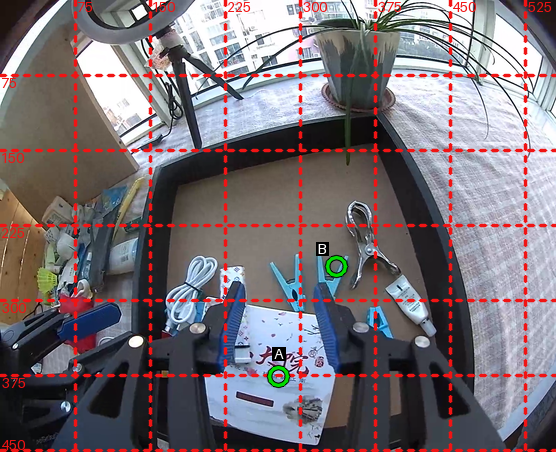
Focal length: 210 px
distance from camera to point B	8.0 inches.
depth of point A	5.5 inches.
